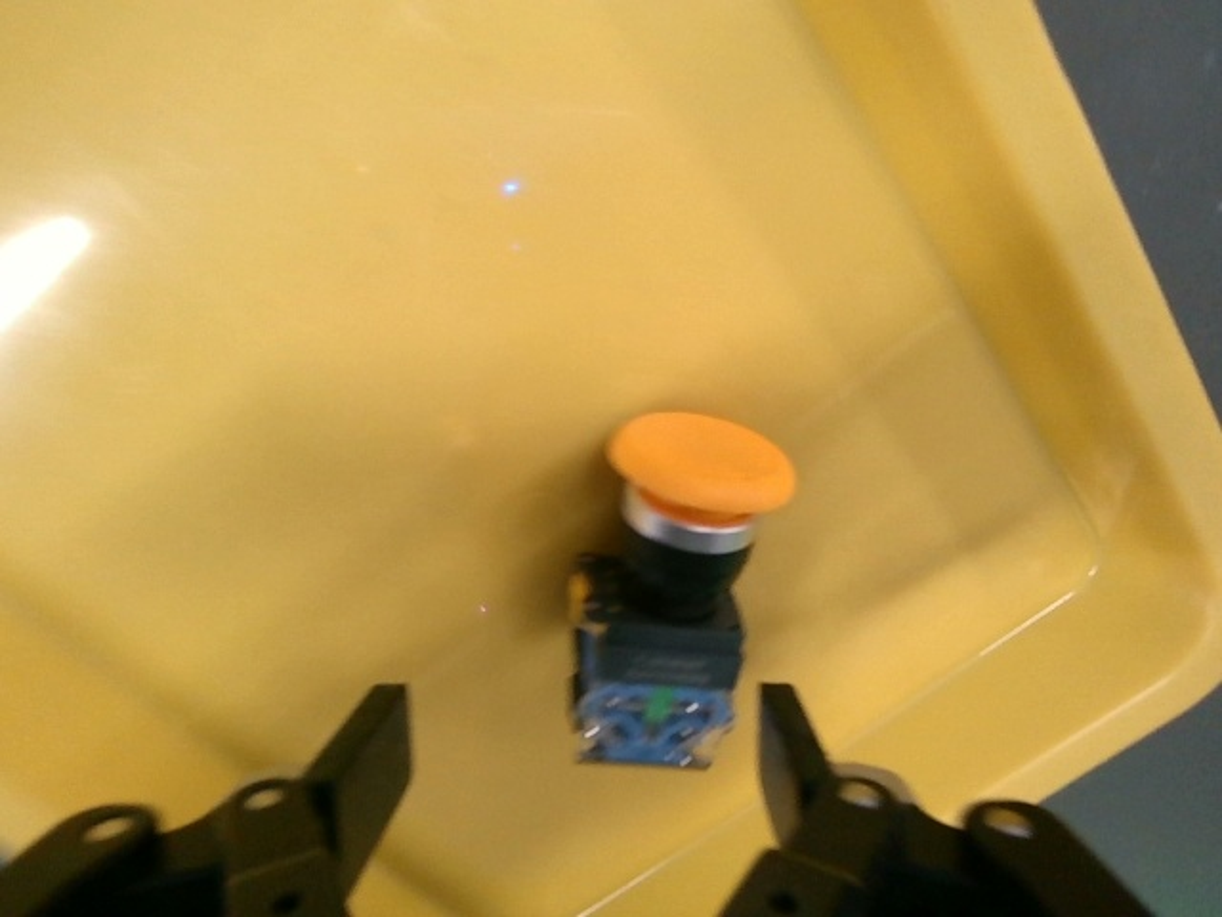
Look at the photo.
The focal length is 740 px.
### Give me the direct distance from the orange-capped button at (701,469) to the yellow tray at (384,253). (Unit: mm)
Approx. 78 millimeters

